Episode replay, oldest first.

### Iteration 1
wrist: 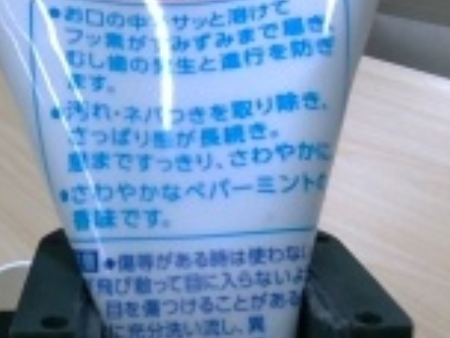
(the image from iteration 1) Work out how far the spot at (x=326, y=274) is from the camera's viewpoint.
3.6 inches


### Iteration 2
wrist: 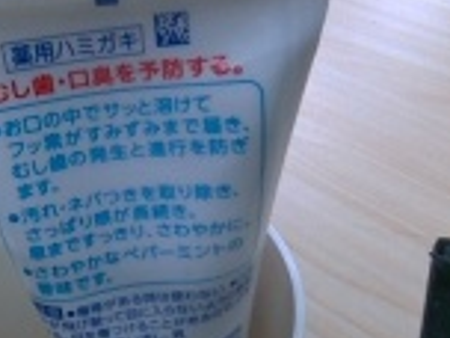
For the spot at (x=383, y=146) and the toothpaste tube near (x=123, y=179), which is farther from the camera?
The spot at (x=383, y=146)

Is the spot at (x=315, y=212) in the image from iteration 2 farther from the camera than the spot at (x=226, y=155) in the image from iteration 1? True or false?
True

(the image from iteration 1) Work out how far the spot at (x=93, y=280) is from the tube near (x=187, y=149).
0.8 inches

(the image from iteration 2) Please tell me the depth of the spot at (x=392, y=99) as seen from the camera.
13.3 inches

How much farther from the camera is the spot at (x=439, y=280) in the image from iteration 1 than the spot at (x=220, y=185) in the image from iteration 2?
7.6 inches

